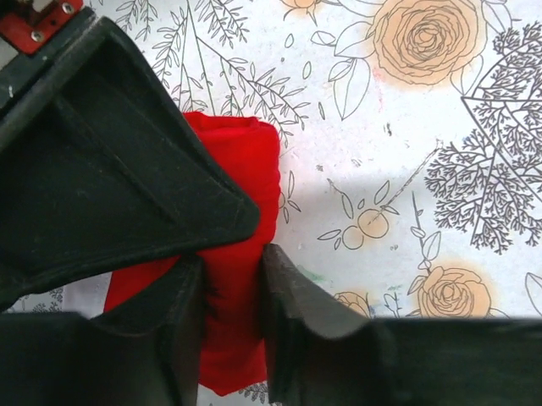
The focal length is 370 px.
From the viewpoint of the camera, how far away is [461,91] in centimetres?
14.7

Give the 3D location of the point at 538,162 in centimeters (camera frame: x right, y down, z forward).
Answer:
(9.9, -1.5, 14.2)

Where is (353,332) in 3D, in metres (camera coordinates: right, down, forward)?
(0.009, 0.014, 0.041)

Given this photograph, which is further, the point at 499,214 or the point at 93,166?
the point at 499,214

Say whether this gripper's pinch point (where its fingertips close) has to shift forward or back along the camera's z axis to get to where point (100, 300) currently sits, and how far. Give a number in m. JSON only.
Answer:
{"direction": "forward", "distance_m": 0.033}

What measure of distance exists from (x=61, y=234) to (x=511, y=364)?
0.293ft

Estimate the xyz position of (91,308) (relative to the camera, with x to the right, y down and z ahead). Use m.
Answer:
(-0.094, 0.055, 0.183)

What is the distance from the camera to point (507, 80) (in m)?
0.144

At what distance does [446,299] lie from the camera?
149 mm

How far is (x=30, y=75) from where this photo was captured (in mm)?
71

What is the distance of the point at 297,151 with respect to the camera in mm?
160

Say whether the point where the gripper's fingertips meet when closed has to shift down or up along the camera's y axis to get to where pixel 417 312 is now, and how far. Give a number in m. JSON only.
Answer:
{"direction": "down", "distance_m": 0.024}

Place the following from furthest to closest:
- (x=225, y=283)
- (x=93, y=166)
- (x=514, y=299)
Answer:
(x=514, y=299), (x=225, y=283), (x=93, y=166)

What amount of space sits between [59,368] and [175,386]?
0.131 ft

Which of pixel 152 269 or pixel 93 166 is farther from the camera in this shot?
pixel 152 269

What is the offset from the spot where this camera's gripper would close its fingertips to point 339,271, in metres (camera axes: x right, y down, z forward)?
(0.042, 0.009, 0.008)

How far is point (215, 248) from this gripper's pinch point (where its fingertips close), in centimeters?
2.9

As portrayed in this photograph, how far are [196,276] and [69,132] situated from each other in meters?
0.051

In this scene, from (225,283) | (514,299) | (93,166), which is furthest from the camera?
(514,299)

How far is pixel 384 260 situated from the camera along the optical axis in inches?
6.03

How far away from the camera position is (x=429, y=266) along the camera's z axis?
0.150m

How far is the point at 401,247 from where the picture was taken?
0.152 m

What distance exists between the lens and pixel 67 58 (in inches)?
3.00

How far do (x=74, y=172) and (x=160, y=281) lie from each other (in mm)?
36

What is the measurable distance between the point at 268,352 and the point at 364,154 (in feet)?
0.287

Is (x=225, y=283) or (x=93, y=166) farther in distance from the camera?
(x=225, y=283)

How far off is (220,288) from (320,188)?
0.206 feet
